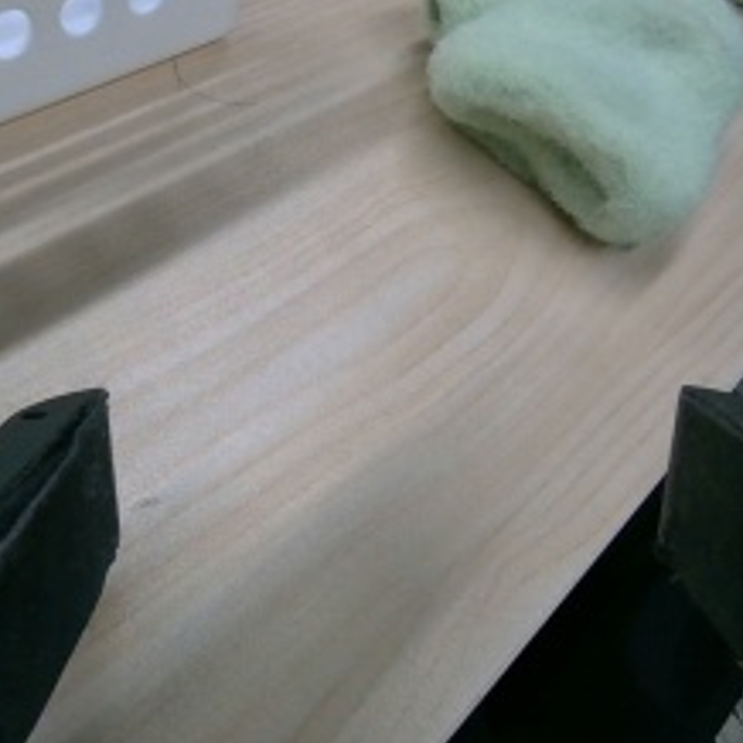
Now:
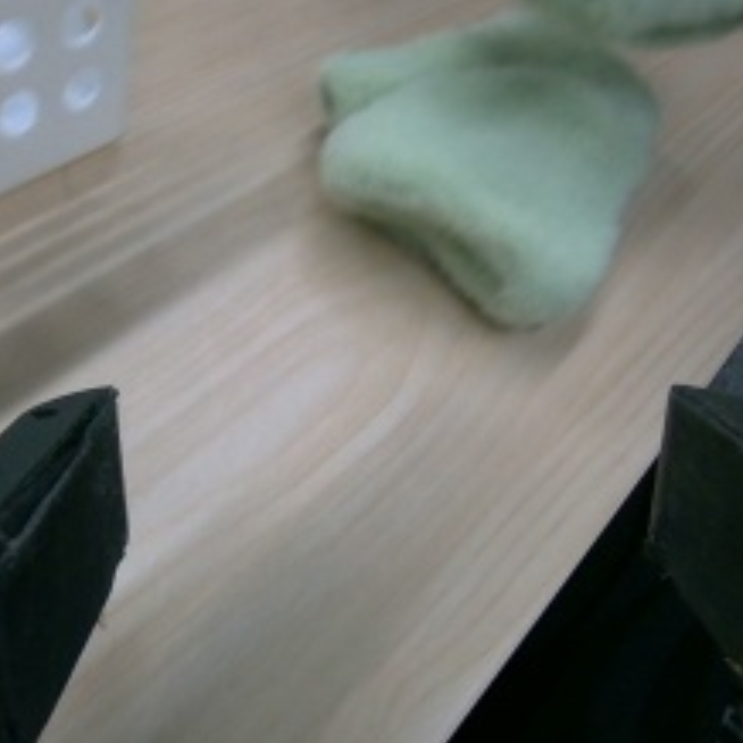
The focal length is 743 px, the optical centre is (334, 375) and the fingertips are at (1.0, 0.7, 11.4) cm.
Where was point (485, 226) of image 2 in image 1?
[597, 137]
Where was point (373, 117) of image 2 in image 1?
[487, 25]
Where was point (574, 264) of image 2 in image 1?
[677, 182]
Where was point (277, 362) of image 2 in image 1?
[384, 260]
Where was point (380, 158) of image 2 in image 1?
[495, 63]
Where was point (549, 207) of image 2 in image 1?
[656, 124]
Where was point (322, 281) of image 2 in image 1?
[425, 187]
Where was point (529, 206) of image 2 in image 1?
[638, 121]
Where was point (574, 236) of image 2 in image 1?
[678, 156]
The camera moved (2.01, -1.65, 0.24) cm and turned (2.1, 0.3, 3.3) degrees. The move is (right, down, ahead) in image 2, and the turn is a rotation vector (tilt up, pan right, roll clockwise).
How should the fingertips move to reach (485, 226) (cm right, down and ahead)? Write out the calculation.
Match in image 1: (597, 137)
Lens distortion: small
Corrected for the turn = (597, 137) rotated by (-2.1, -0.3, -3.3) degrees = (577, 153)
Shift in x = 577 − 485 = 92 px
Pixels from centre = 577 − 334 = 243 px
Depth = (focal length × move right − pixels from centre × move ahead) / shift = (743 × 2.01 − 243 × 0.24) / 92 = (1493.43 − 58.32) / 92 = 1435.11 / 92 = 15.6 cm
Right of the camera = (x − centre x) × depth / focal length = (485 − 334) × 15.6 / 743 = 3.2 cm
Down from the camera = (y − centre y) × depth / focal length = (226 − 375) × 15.6 / 743 = -3.1 cm
From the fingertips = (right, down, depth) − fingertips = (3.2, -3.1, 15.6) − (1.0, 0.7, 11.4) = (2.2, -3.8, 4.2) cm
Is that point where the fingertips would close? no
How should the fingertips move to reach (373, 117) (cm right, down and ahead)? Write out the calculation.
Match in image 1: (487, 25)
Lens distortion: small
Corrected for the turn = (487, 25) rotated by (-2.1, -0.3, -3.3) degrees = (461, 50)
Shift in x = 461 − 373 = 88 px
Pixels from centre = 461 − 334 = 127 px
Depth = (focal length × move right − pixels from centre × move ahead) / shift = (743 × 2.01 − 127 × 0.24) / 88 = (1493.43 − 30.48) / 88 = 1462.95 / 88 = 16.6 cm
Right of the camera = (x − centre x) × depth / focal length = (373 − 334) × 16.6 / 743 = 0.9 cm
Down from the camera = (y − centre y) × depth / focal length = (117 − 375) × 16.6 / 743 = -5.8 cm
From the fingertips = (right, down, depth) − fingertips = (0.9, -5.8, 16.6) − (1.0, 0.7, 11.4) = (-0.1, -6.5, 5.2) cm
Is that point where the fingertips would close? no
